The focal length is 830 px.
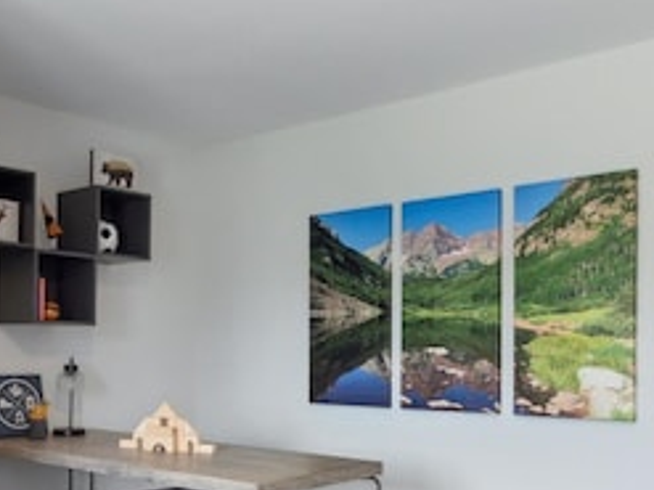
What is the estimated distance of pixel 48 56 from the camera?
11.5ft

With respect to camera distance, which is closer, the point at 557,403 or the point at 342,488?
the point at 557,403

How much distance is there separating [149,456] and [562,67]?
2368mm

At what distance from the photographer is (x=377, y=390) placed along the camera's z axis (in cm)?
412

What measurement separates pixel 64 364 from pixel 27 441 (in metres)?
0.57

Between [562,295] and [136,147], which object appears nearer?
[562,295]

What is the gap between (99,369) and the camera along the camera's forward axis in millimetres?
4347

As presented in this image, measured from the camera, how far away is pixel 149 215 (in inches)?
171

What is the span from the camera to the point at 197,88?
13.0ft

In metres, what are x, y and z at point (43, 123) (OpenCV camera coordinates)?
(-1.45, -0.61, 4.24)

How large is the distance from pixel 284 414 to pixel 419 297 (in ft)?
3.49

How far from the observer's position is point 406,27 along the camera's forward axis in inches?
128

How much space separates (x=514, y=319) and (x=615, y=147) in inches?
32.1

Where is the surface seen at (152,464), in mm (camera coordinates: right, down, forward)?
(-662, 834, 3017)

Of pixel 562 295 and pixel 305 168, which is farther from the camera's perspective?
pixel 305 168

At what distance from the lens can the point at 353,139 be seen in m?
4.36

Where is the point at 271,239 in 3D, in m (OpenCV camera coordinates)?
(-0.32, -0.01, 4.64)

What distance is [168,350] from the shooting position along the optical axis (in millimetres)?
4715

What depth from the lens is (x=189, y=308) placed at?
4.89 metres

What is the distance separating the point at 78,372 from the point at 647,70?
2956mm

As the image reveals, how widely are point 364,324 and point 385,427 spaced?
529mm
